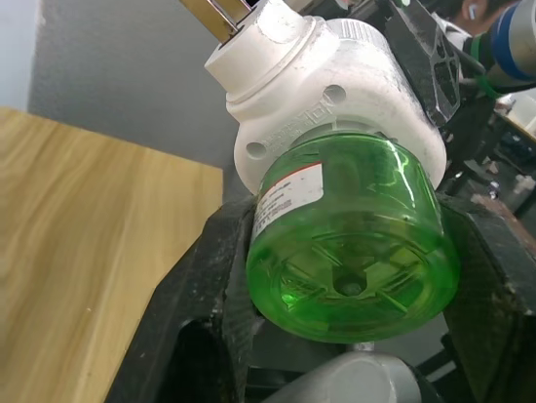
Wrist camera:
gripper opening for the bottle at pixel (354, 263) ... 3.9 cm
